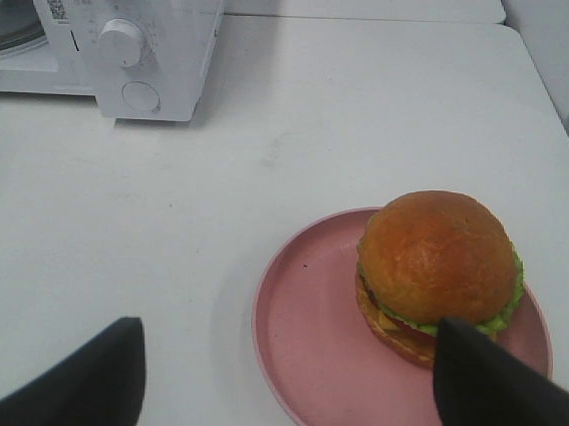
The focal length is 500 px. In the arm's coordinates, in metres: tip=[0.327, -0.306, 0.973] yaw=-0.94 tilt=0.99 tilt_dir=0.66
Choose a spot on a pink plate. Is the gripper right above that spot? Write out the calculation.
Pink plate: pixel (312, 340)
Spot straight below the gripper: below the image
Offset right in the image ≈ 0.010 m
Offset up in the image ≈ 0.100 m
Image right, in the arm's axes = (cos(yaw), sin(yaw)) = (cos(-0.94), sin(-0.94)) = (0.590, -0.808)
Image up, in the arm's axes = (-sin(yaw), cos(yaw)) = (0.808, 0.590)
Move = offset right × image right + offset up × image up = 0.010 × (0.590, -0.808) + 0.100 × (0.808, 0.590) = (0.087, 0.051) m
Target = tip + move = (0.327, -0.306) + (0.087, 0.051) = (0.414, -0.255) m
Distance to move = √(0.087² + 0.051²) = 0.101 m
Lined up (within 0.02 m)? 0.101 ≥ 0.02, so no
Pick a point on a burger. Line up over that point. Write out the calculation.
Burger: pixel (438, 274)
Spot straight below the gripper: below the image
Offset right in the image ≈ 0.082 m
Offset up in the image ≈ 0.101 m
Image right, in the arm's axes = (cos(yaw), sin(yaw)) = (cos(-0.94), sin(-0.94)) = (0.590, -0.808)
Image up, in the arm's axes = (-sin(yaw), cos(yaw)) = (0.808, 0.590)
Move = offset right × image right + offset up × image up = 0.082 × (0.590, -0.808) + 0.101 × (0.808, 0.590) = (0.130, -0.007) m
Target = tip + move = (0.327, -0.306) + (0.130, -0.007) = (0.457, -0.313) m
Distance to move = √(0.130² + (-0.007)²) = 0.130 m
Lined up already (within 0.02 m)? 0.130 ≥ 0.02, so no
